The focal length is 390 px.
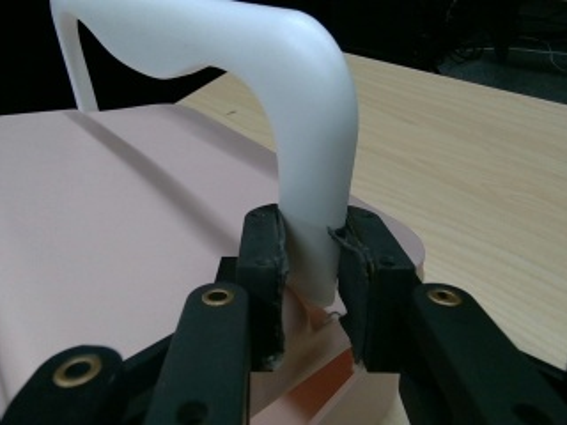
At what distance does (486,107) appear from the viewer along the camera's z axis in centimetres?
46.7

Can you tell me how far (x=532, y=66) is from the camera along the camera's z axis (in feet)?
5.339

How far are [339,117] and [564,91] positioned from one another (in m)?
1.805

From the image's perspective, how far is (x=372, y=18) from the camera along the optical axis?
1.439 m

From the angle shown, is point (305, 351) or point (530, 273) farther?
point (530, 273)

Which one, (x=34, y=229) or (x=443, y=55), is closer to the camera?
(x=34, y=229)

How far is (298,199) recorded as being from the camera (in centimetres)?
8.9

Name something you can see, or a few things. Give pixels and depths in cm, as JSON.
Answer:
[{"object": "white handle", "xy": [303, 133], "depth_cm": 8.3}]

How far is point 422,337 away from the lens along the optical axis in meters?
0.065

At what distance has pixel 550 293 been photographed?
0.295 m

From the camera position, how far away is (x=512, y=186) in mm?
373

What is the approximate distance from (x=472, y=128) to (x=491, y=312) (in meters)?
0.237

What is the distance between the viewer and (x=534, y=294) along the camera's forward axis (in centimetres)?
29.6

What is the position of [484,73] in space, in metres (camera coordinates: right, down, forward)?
(0.861, -0.596, 1.658)

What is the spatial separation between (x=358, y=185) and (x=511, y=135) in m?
0.178

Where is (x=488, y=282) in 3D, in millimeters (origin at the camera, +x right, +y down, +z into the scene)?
(163, 56, 309)

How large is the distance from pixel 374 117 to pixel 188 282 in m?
0.425
